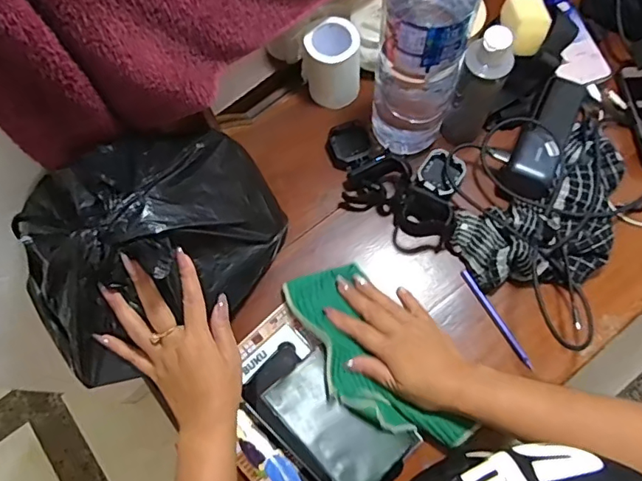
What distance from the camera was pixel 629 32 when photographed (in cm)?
66.5

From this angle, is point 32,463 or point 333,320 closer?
point 333,320

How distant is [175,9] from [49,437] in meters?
1.379

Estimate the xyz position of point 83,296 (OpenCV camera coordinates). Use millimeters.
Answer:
(-219, 52, 468)

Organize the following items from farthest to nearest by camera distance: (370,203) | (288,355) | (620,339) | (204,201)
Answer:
(620,339) → (370,203) → (288,355) → (204,201)

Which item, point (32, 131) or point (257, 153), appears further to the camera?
point (257, 153)

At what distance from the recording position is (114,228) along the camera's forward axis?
441mm

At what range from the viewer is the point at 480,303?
0.586m

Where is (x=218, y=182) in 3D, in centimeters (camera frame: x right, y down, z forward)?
(-10.5, -5.9, 51.8)

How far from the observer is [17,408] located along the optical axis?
55.44 inches

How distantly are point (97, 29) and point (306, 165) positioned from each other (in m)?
0.314

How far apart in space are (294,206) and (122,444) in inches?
42.26

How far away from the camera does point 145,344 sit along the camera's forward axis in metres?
0.475

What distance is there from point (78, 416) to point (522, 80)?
1379 mm

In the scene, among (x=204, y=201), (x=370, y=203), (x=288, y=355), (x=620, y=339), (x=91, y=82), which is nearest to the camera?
(x=91, y=82)

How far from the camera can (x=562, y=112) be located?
2.031 feet

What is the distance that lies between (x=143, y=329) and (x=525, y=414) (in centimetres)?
35.6

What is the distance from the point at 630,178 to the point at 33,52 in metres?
0.689

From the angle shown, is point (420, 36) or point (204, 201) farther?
point (204, 201)

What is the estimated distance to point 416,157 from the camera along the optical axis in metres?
0.656

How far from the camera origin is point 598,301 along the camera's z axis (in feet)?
1.937

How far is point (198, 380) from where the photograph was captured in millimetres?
467

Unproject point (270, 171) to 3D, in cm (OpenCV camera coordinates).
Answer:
(-6.4, -8.7, 64.2)
